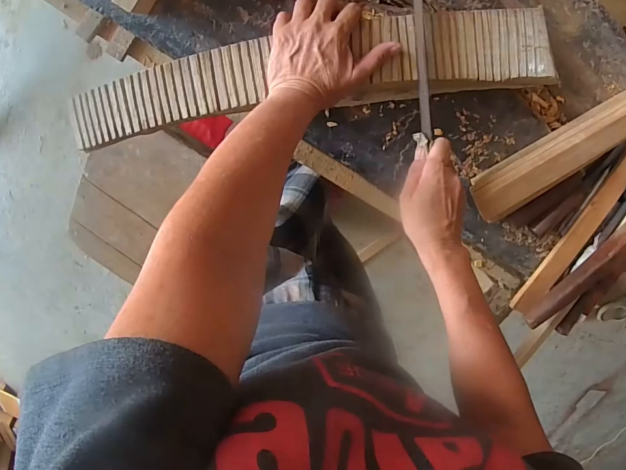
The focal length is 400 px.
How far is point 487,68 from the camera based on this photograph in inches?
15.53

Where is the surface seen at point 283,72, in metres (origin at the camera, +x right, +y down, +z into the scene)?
(-0.036, -0.158, 0.378)

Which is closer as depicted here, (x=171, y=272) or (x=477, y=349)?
(x=171, y=272)

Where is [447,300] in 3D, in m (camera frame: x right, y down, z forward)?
(0.137, 0.069, 0.394)

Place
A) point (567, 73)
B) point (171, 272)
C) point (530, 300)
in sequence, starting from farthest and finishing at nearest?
1. point (530, 300)
2. point (567, 73)
3. point (171, 272)

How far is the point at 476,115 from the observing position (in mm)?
454

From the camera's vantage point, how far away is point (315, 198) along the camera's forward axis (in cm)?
67.4

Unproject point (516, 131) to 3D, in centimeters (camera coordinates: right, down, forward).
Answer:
(25.8, -13.6, 45.9)

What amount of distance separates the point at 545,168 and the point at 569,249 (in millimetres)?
183

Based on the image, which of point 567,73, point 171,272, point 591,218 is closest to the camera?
point 171,272

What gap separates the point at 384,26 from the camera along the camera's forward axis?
0.381 metres

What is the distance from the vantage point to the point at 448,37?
0.381m

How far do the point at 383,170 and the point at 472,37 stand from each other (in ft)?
0.637

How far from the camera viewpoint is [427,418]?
9.80 inches

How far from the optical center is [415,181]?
0.413 metres

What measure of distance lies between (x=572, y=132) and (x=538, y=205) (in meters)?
0.111

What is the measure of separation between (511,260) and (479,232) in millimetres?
77

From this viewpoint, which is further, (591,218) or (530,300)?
(530,300)

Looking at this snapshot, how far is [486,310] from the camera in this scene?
1.259ft

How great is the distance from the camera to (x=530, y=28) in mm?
369

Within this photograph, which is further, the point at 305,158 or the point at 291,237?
the point at 291,237

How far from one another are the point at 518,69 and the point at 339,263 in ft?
1.744

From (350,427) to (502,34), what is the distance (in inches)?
16.53
